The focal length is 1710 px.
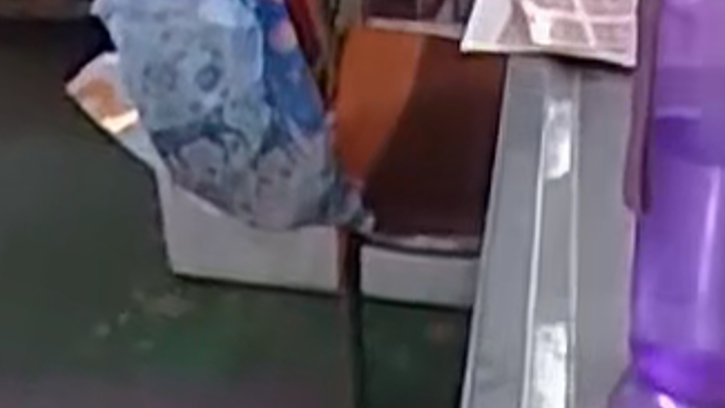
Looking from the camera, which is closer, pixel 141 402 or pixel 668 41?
pixel 668 41

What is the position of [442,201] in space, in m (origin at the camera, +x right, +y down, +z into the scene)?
(0.069, -0.002, 1.480)

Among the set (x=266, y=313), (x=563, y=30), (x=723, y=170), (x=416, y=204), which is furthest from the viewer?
(x=266, y=313)

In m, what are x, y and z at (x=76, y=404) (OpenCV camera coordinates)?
(-0.322, 0.226, 1.980)

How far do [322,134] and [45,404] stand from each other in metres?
0.675

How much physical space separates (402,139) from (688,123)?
1012 mm

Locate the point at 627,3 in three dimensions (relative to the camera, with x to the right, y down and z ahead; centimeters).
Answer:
(18.0, -13.6, 114.4)

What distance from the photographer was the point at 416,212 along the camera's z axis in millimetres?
1497

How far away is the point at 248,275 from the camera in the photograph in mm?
2364

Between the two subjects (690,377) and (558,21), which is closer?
(690,377)

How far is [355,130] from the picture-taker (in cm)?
173.1

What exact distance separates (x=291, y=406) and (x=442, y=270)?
43.1cm

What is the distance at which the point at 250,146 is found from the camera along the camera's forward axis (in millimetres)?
1402

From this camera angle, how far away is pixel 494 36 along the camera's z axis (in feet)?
3.596

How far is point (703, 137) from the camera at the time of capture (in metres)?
0.649

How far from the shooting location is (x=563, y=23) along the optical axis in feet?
3.583

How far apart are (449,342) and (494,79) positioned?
0.554 m

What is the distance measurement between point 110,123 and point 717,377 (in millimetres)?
1635

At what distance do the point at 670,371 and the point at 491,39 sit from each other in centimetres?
44.0

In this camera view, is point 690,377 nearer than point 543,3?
Yes

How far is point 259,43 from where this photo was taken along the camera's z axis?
1.377 m

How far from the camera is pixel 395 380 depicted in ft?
6.709

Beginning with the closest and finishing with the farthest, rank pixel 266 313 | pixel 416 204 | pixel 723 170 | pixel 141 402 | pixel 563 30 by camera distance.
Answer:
pixel 723 170 → pixel 563 30 → pixel 416 204 → pixel 141 402 → pixel 266 313
